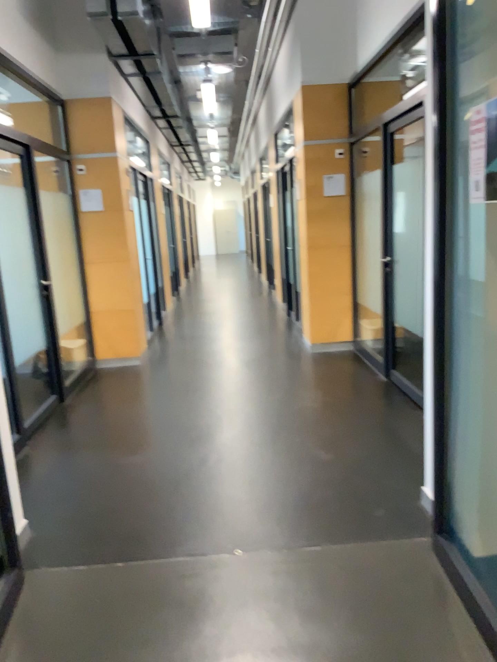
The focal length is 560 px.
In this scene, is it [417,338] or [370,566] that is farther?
[417,338]

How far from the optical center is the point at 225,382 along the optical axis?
16.2 ft

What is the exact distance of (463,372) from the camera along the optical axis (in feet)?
7.05

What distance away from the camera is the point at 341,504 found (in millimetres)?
2738

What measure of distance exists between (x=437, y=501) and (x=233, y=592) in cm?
94

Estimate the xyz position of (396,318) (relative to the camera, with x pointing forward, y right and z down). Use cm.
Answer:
(440, 116, -9)

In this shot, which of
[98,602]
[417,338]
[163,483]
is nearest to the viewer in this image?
[98,602]

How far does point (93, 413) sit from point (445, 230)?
3111 millimetres

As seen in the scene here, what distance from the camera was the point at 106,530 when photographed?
2.63m

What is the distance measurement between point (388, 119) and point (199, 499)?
2.95 metres

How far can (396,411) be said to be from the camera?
4.00 metres

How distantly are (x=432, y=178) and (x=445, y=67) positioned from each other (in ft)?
1.32

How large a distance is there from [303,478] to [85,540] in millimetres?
1157

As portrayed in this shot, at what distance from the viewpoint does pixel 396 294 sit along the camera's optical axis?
4.38 metres

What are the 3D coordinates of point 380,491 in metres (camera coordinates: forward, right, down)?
(2.84, 0.67, 0.83)

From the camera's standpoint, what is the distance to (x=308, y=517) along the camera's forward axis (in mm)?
2641

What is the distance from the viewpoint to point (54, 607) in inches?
83.5

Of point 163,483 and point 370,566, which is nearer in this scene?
point 370,566

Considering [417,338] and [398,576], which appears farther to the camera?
[417,338]

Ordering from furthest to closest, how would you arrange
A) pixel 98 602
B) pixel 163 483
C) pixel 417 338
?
pixel 417 338
pixel 163 483
pixel 98 602

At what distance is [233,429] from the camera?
3.82 m

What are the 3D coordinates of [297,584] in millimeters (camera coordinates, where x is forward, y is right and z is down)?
(2170, 188, 997)

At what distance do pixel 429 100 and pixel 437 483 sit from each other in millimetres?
1571
